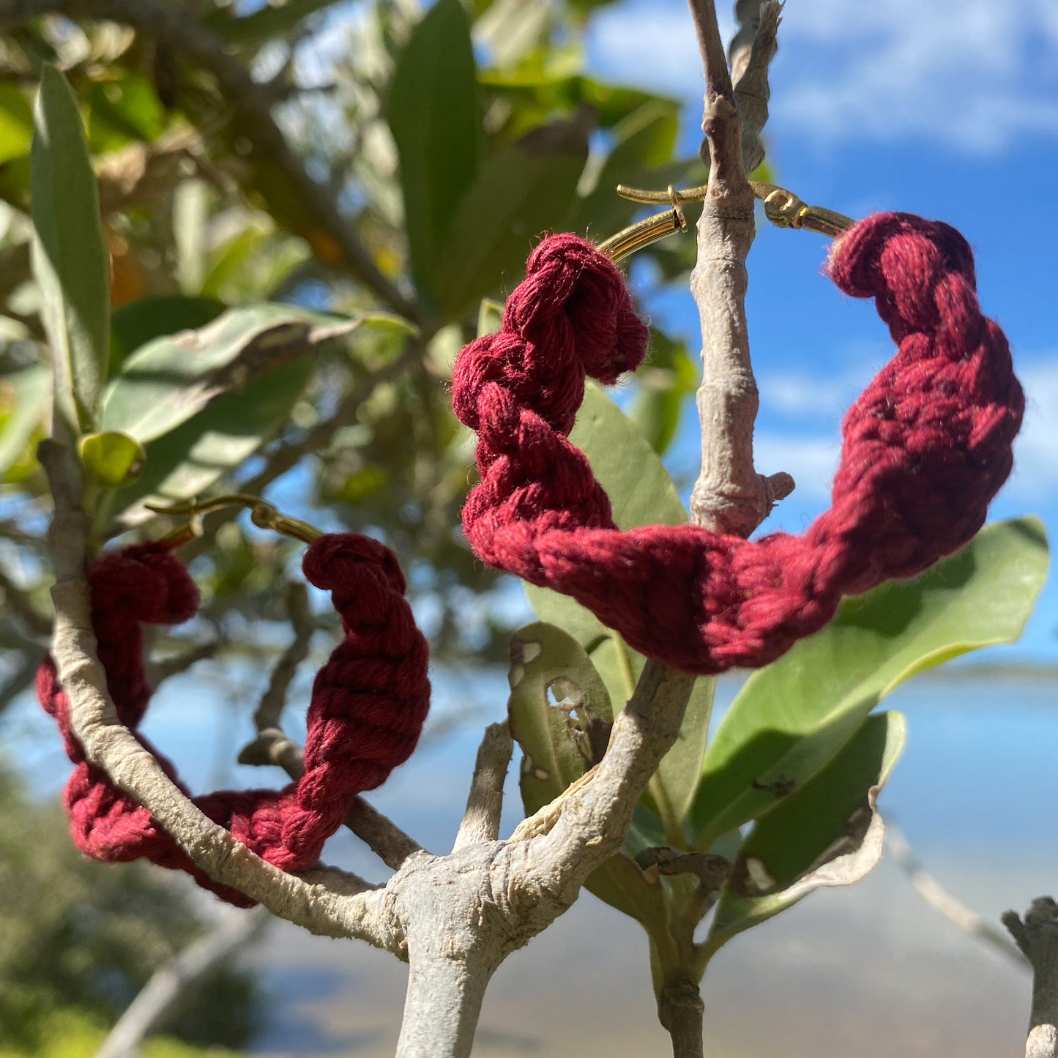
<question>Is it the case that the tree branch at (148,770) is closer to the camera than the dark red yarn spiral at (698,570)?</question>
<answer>No.</answer>
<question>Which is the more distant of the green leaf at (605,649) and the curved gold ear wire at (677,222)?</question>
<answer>The green leaf.</answer>
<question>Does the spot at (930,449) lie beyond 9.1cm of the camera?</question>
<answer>Yes.</answer>
